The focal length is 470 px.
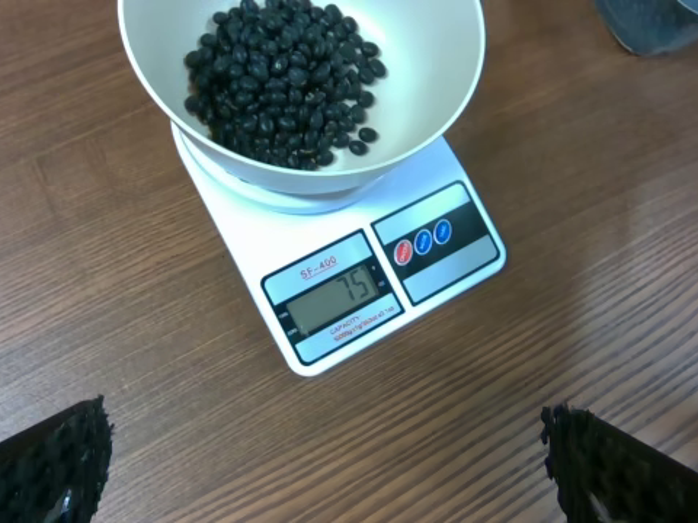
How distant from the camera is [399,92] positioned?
0.28 m

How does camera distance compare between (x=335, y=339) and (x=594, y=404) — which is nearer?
(x=335, y=339)

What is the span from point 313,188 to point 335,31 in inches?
4.97

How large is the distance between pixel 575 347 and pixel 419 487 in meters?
0.14

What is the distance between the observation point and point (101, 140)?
28.9 centimetres

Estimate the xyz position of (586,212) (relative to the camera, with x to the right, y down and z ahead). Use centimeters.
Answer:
(16.7, -3.4, 33.4)

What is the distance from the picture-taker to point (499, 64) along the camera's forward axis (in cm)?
35.2

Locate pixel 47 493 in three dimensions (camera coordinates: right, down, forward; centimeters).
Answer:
(-5.0, 3.8, 7.6)

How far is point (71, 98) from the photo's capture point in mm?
292

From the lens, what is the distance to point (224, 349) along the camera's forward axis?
272mm

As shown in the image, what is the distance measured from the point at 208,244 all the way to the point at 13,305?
0.366ft

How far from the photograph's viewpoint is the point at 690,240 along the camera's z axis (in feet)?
1.12

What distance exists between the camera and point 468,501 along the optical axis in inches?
10.81

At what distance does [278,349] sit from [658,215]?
0.29 m

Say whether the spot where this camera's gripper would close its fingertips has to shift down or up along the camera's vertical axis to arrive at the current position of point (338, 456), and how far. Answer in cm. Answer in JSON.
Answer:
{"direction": "down", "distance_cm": 7.8}

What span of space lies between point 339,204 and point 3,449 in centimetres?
21.9

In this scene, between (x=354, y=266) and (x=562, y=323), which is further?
(x=562, y=323)

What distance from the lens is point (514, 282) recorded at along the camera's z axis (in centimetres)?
31.2

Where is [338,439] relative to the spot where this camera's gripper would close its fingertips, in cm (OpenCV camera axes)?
(-0.4, 6.8, 17.5)

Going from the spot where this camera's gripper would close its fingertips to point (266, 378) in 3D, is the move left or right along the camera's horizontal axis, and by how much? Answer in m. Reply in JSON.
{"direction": "left", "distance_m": 0.045}

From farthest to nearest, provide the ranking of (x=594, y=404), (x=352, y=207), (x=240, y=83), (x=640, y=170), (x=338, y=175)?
1. (x=640, y=170)
2. (x=594, y=404)
3. (x=352, y=207)
4. (x=240, y=83)
5. (x=338, y=175)

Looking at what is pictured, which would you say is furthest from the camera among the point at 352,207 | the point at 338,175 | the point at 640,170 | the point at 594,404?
the point at 640,170

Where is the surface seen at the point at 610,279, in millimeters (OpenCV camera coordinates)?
(178, 12, 324)

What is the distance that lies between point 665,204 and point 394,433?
26.0 centimetres

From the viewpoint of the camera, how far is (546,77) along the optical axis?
0.36 meters

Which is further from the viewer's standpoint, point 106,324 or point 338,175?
point 106,324

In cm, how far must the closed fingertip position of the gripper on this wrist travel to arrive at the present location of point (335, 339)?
17.2
